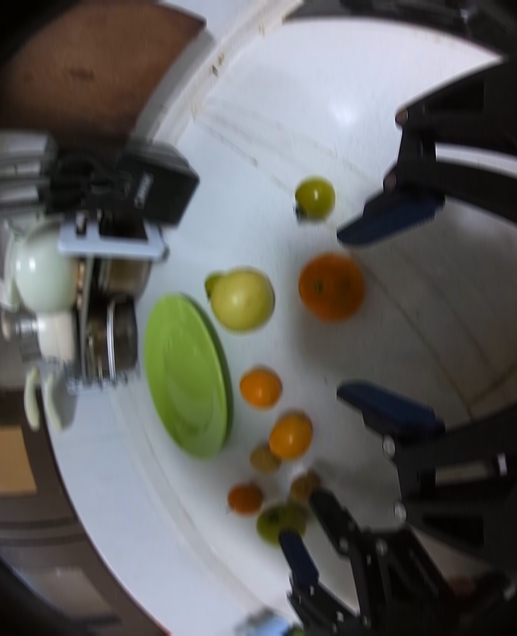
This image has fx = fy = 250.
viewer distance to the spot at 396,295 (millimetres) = 138
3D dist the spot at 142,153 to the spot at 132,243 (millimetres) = 123
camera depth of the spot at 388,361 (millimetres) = 142
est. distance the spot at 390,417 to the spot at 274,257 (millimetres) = 159
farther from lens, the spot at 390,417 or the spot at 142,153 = spot at 142,153
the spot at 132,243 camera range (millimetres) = 283
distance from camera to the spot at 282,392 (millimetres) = 201
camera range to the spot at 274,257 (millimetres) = 202
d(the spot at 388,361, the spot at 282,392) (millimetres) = 95
